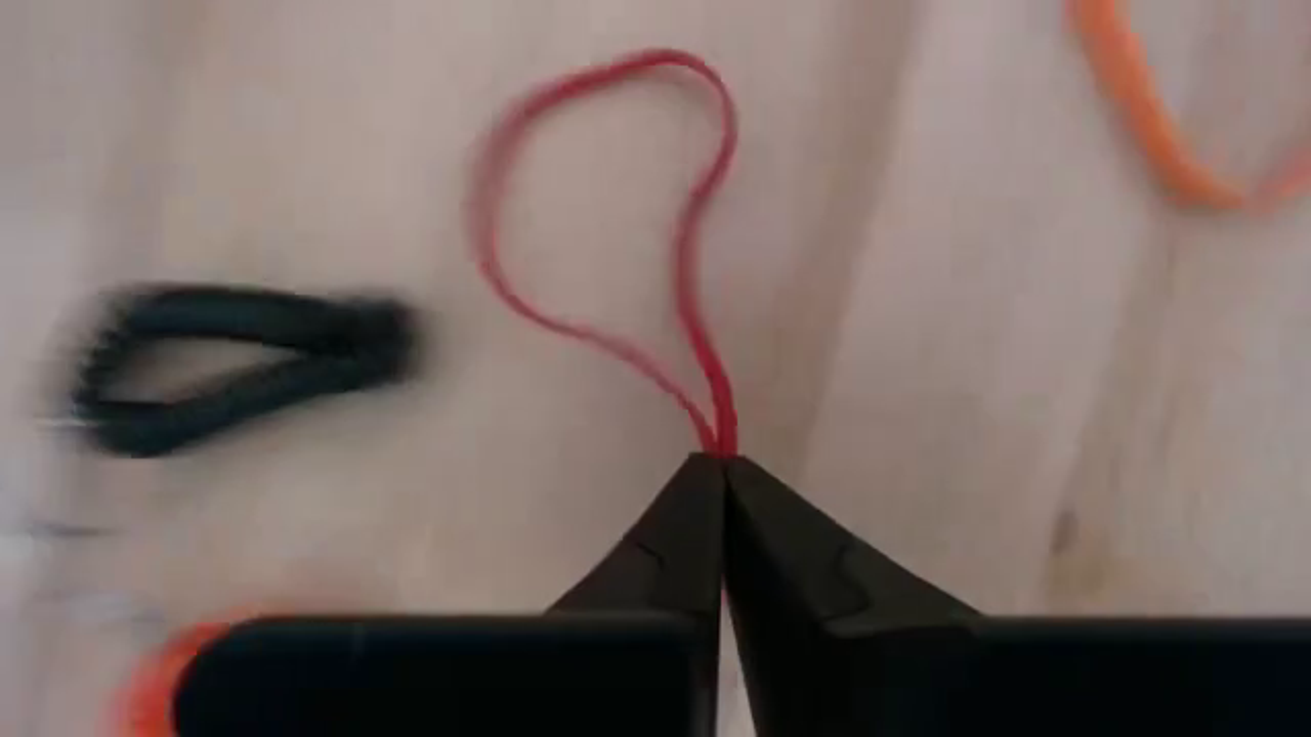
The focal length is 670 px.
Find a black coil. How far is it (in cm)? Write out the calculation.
Position in the image: (349, 336)
Opposite edges: (80, 370), (408, 370)
Apparent size = 408 − 80 = 328 px
Actual size ≈ 6.0 cm
Depth = focal length × actual size / apparent size = 670 × 6.0 / 328 = 12.3 cm
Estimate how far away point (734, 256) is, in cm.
11.8
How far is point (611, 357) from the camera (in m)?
0.120
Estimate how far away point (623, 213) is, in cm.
12.0
